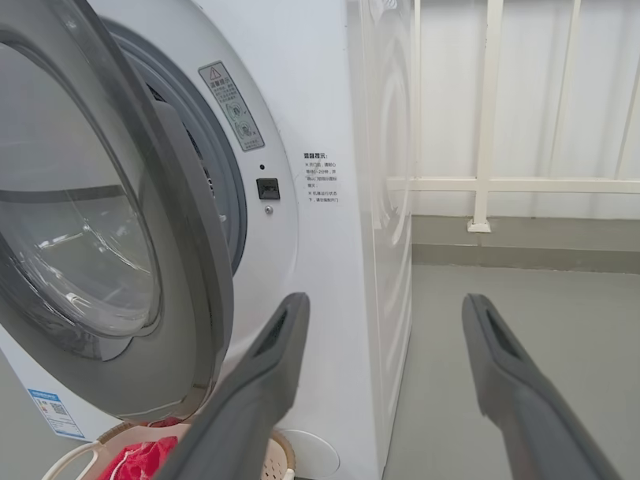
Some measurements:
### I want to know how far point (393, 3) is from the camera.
518 millimeters

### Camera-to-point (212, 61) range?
387 millimeters

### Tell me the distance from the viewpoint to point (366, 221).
405 millimeters

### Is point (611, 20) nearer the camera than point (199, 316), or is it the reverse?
Point (199, 316)

